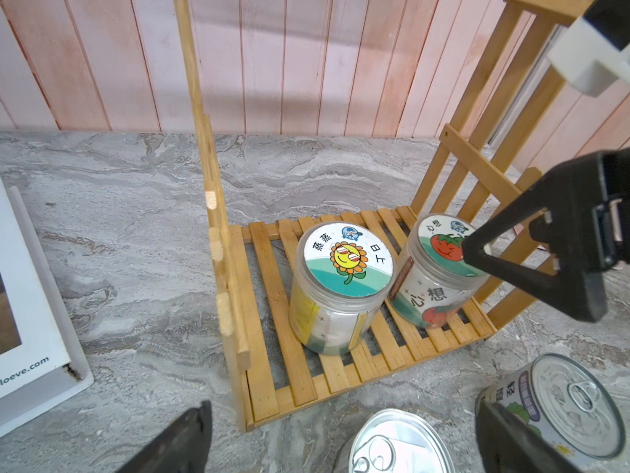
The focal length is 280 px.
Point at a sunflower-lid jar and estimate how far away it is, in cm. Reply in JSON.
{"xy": [344, 263], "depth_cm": 22.2}
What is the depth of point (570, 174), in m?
0.115
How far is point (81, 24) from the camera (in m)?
0.374
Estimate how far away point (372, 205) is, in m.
0.452
